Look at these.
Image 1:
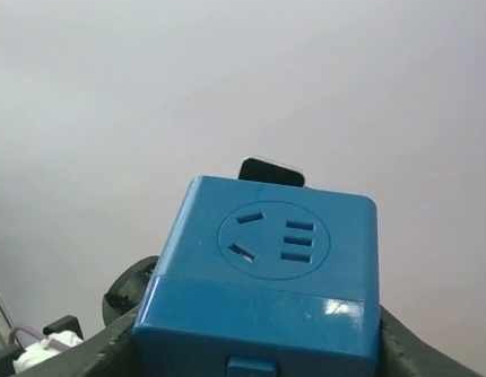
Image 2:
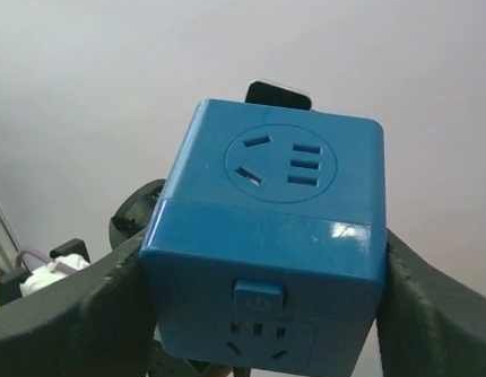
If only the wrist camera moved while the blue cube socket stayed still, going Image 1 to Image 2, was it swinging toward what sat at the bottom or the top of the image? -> the bottom
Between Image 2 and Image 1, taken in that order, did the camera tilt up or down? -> up
